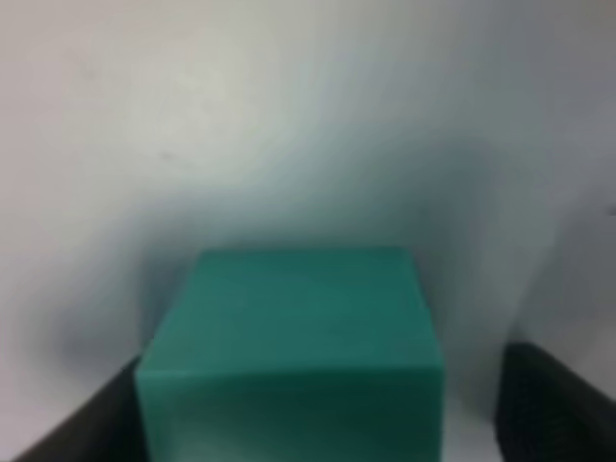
I'd like the distance from the camera to the loose teal cube at (297, 337). Give it in inches. Round it. Number only. 4
How far into the scene is pixel (602, 294), counting from the camera (inches)? Round it. Number only. 4
From where this photo was taken, how far away is pixel (433, 269) (inches)? Round it. Number only. 4
Depth reading at pixel (284, 236) (inches)? Round it. Number only. 4
i need the depth for pixel (284, 214)
Give it in inches. Round it. Number only. 4
Pixel (275, 41) — depth (inches)? Round it. Number only. 4
